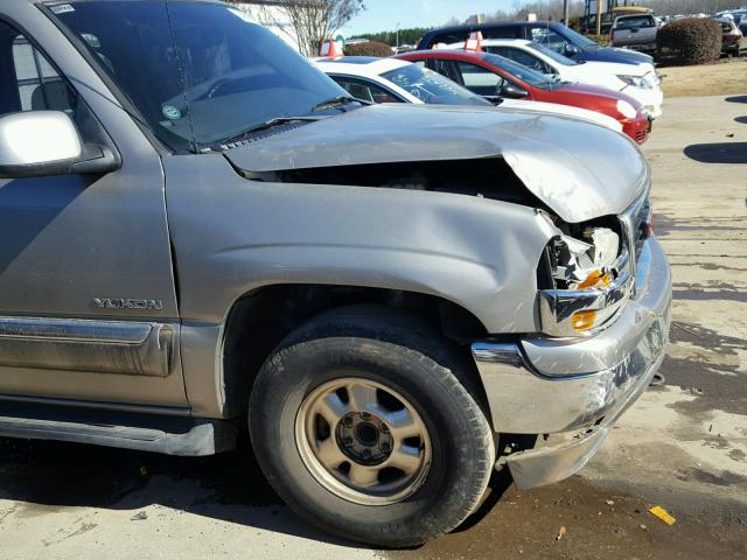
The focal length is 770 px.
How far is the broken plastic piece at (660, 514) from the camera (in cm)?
308.4
